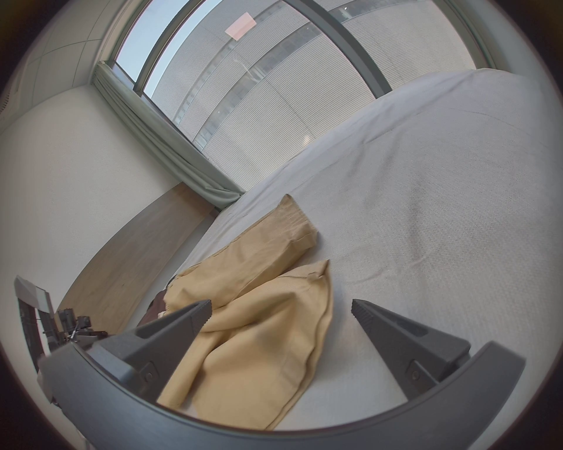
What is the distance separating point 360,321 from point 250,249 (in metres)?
0.243

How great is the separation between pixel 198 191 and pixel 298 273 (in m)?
1.306

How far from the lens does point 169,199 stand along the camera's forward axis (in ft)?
3.501

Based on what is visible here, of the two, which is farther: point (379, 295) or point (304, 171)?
point (304, 171)

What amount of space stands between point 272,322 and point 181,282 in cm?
37.2

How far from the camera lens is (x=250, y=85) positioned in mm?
831

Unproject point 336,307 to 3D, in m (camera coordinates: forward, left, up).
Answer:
(0.108, -0.045, -0.065)

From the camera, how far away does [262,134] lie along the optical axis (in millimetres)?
1030

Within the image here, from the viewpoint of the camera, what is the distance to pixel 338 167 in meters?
0.302

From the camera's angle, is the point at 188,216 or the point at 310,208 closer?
the point at 310,208

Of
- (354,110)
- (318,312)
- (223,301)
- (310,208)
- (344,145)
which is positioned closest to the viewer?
(318,312)

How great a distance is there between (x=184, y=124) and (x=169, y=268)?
1.188 meters

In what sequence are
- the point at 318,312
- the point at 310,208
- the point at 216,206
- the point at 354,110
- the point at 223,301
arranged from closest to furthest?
the point at 318,312 < the point at 223,301 < the point at 310,208 < the point at 354,110 < the point at 216,206

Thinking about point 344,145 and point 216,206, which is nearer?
point 344,145

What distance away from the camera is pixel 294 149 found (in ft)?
3.465

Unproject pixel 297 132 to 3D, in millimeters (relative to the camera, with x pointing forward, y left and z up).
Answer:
(979, -128, 664)

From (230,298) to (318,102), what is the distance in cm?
117.4

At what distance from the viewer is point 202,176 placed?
3.769 feet

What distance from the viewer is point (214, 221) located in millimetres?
1237

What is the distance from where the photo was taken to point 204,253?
60.7cm

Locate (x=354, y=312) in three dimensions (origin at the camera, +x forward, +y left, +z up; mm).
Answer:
(87, -50, -59)

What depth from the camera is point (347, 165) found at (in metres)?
0.278

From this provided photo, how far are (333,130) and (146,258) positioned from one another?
1344 mm
